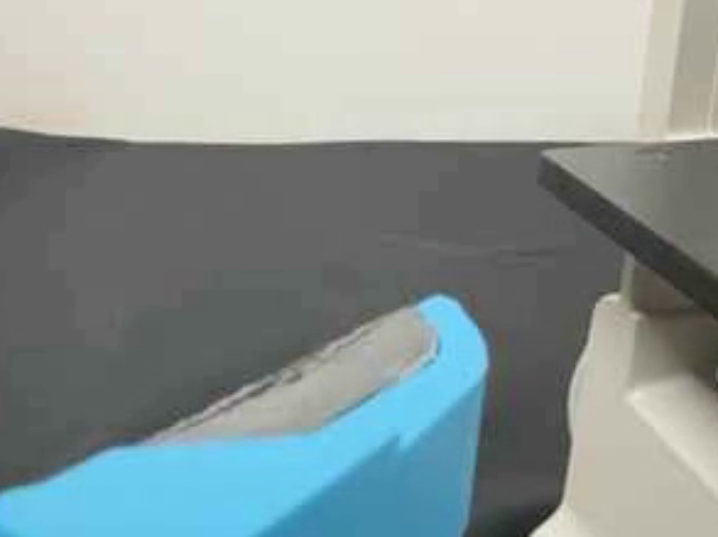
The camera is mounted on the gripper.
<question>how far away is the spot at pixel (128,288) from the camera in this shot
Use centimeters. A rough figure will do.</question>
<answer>approx. 78 cm</answer>
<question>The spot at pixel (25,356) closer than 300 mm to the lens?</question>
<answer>no</answer>
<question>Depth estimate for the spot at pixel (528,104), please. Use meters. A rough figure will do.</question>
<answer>approx. 1.12 m</answer>
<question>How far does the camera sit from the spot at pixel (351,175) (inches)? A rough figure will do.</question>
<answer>approx. 40 in</answer>
